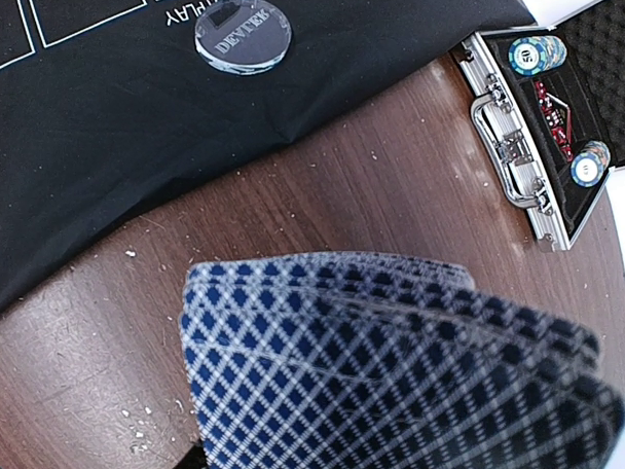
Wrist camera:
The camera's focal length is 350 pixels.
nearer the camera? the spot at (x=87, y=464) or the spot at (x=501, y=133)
the spot at (x=87, y=464)
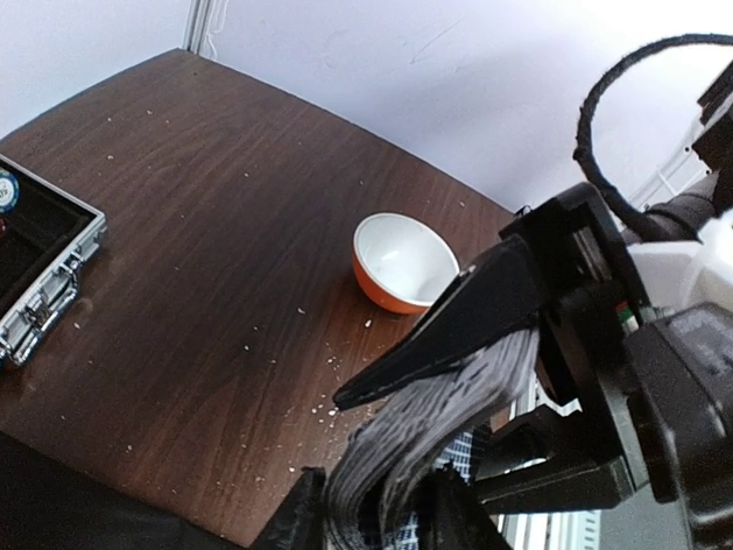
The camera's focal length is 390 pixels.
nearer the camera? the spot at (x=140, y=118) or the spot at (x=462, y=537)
the spot at (x=462, y=537)
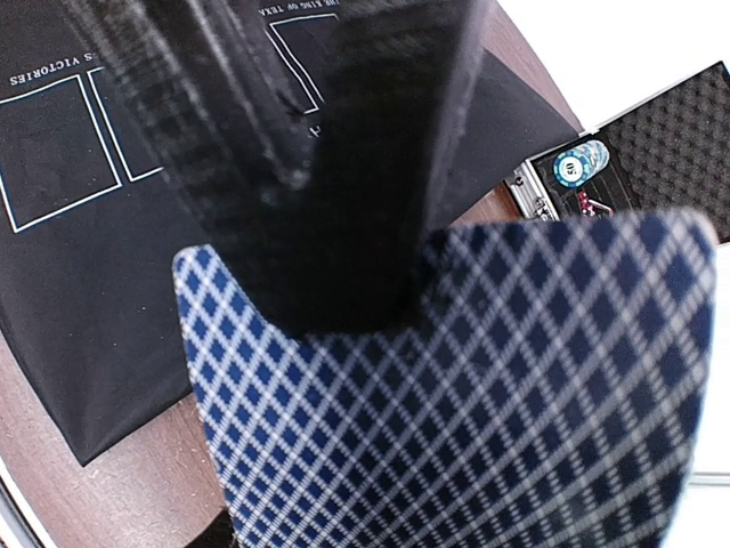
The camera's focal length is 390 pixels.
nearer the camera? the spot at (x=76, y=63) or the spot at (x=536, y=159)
the spot at (x=76, y=63)
